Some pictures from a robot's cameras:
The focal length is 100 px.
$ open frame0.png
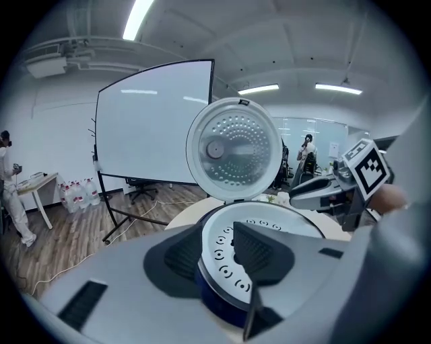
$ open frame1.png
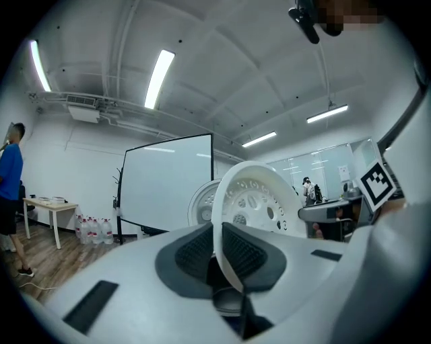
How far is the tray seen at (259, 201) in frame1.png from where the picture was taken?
16.6 centimeters
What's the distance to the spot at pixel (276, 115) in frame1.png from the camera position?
269.9 centimeters
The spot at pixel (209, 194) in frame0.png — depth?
24.0 centimeters
